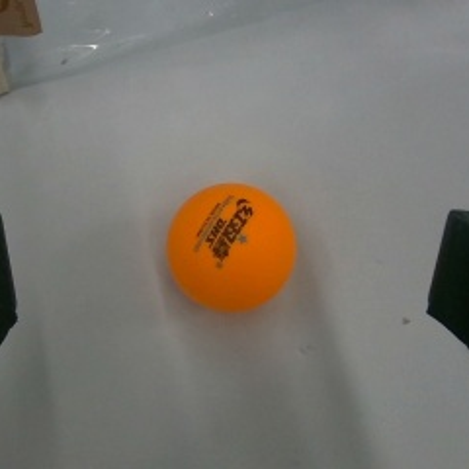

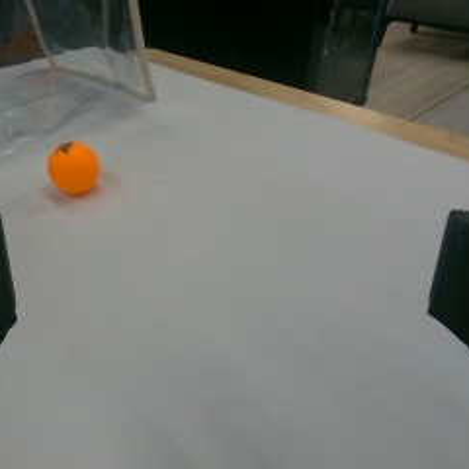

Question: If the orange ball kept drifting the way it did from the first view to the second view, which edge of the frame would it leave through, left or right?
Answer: Left

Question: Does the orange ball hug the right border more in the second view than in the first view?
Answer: No

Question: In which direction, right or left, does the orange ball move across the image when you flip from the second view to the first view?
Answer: Right

